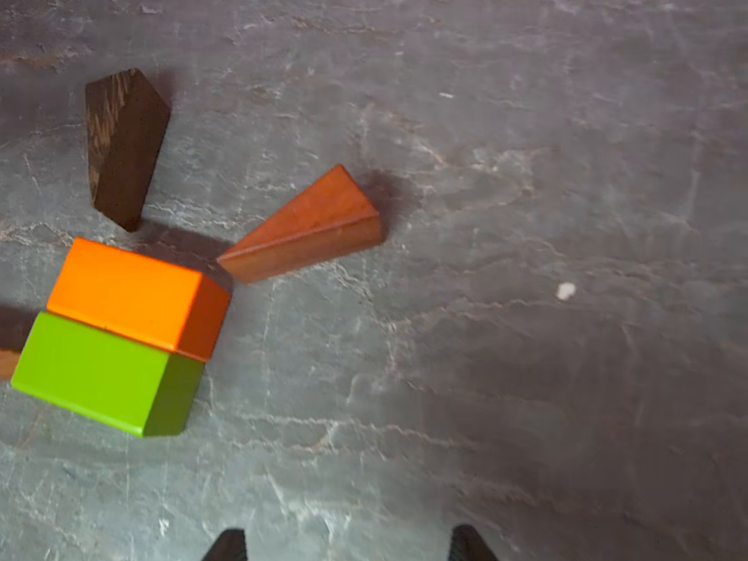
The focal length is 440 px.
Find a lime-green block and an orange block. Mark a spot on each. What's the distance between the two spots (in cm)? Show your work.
Lime-green block: at (120, 381), depth ≈ 16.3 cm
Orange block: at (120, 291), depth ≈ 17.2 cm
Offset in the image plane ≈ 3.2 cm
Depth offset = 17.2 - 16.3 = 0.9 cm
Total distance = sqrt(offset in the image plane^2 + depth offset^2) = sqrt(3.2^2 + 0.9^2) = 3.3 cm
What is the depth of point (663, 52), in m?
0.19
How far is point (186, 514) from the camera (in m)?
0.18
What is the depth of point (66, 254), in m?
0.21
